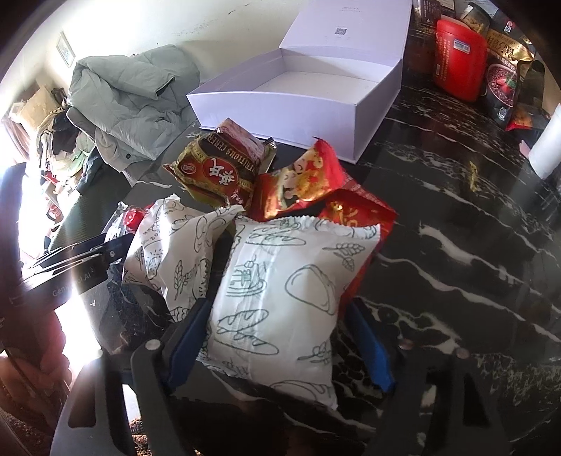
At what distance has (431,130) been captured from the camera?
0.602ft

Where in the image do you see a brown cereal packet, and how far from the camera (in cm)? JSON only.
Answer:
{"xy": [217, 168], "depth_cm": 13.8}

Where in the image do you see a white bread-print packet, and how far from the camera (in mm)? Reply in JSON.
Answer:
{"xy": [281, 298], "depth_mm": 85}

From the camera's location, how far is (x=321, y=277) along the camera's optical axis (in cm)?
8.7

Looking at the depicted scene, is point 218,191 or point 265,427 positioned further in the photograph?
point 218,191

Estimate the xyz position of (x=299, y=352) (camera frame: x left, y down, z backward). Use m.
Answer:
(-0.008, 0.044, -0.078)

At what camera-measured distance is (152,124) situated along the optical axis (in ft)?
1.759

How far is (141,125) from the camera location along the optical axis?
0.504 metres

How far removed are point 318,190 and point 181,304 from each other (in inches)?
4.10

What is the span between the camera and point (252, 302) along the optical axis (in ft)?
0.294

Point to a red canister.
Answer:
(459, 60)

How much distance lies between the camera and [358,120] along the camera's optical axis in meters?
0.141

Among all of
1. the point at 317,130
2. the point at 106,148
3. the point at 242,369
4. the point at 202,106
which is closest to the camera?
the point at 242,369

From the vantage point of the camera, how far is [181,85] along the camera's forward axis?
0.595 metres

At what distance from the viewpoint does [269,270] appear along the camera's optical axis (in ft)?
0.305

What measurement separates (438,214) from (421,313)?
0.082 metres

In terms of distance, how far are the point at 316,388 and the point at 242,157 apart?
0.486ft

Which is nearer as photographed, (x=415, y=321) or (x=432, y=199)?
(x=415, y=321)

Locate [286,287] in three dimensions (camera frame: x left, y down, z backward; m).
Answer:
(-0.003, 0.018, -0.086)

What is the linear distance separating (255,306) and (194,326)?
0.029m
